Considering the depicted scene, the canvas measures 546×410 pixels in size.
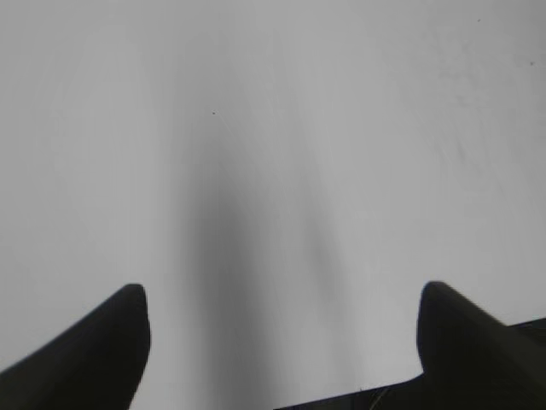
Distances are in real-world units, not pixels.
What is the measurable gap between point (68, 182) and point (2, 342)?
6.18 inches

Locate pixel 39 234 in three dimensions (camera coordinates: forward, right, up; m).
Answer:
(0.408, -0.225, -0.042)

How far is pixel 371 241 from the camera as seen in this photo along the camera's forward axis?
0.363 m

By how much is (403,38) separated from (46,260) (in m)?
0.399

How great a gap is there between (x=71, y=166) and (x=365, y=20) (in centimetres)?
32.3

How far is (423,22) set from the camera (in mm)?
402

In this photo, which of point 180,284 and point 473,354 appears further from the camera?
point 180,284

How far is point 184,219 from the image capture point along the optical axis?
391mm

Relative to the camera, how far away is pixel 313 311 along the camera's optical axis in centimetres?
35.5

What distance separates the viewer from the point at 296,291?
36.1 cm

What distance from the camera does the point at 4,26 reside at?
0.472 metres

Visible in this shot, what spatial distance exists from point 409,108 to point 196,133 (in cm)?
20.2

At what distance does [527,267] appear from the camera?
0.340 meters

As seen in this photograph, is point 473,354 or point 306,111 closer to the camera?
point 473,354

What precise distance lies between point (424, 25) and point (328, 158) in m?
0.158

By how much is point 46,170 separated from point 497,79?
1.436ft

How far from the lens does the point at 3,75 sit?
0.457 m

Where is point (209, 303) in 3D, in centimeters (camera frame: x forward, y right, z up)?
(36.9, -5.6, -9.9)

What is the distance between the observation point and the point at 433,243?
35.5cm

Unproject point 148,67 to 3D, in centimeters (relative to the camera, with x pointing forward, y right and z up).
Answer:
(43.4, -12.8, 12.7)
